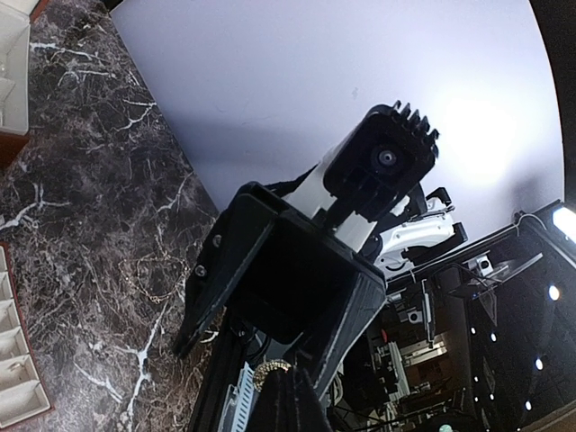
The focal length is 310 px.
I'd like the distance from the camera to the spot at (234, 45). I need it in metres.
roughly 0.615 metres
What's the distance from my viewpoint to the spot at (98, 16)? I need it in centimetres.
roughly 47.3 centimetres
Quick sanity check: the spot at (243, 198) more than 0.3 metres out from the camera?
no
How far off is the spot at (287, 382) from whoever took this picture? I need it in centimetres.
roughly 8.0 centimetres
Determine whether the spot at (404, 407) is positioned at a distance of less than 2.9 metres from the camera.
no
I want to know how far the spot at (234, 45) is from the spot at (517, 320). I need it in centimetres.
roughly 464.3 centimetres
